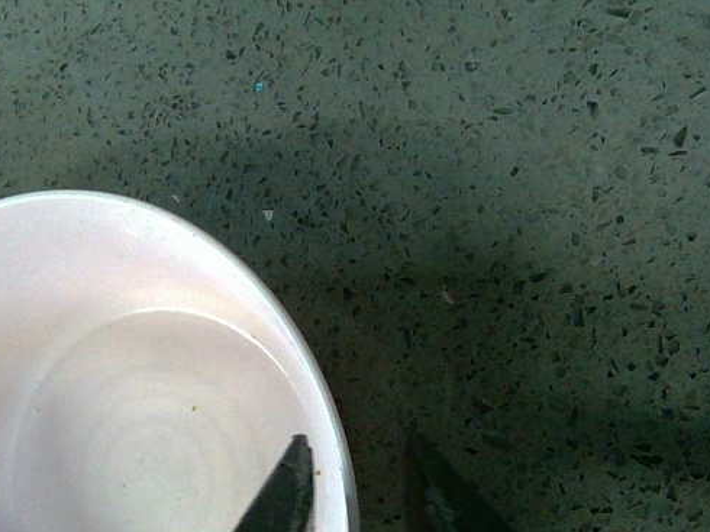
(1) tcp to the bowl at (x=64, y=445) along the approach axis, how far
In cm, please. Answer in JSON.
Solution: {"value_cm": 3.3}
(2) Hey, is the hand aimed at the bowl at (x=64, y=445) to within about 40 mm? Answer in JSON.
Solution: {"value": false}
